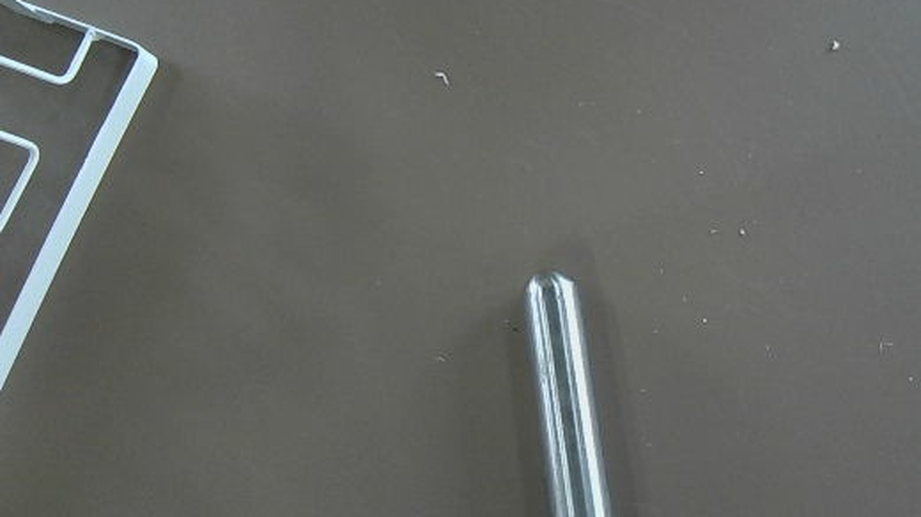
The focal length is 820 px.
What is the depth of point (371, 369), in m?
0.341
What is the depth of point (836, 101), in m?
0.368
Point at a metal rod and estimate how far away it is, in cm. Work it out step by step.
Pixel: (576, 478)
Endpoints: (544, 442), (598, 435)
Span in pixels = sqrt((598 - 544)**2 + (442 - 435)**2) = 54 px
True span ~ 2.2 cm
Distance = focal length * true span / span in pixels = 820 * 2.2 / 54 = 33.4 cm
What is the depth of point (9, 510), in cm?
32.9
